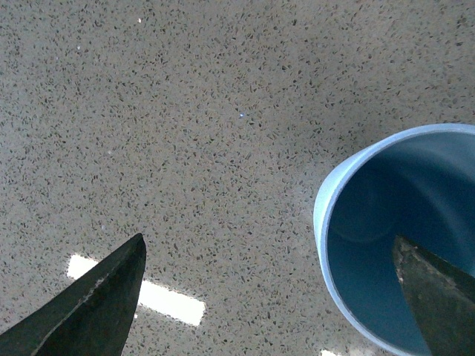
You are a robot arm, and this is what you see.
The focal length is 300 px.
To be level with the blue cup at 408,185, the gripper must still advance 8.1cm.
Horizontally, the blue cup at 408,185 is offset from the gripper to the right.
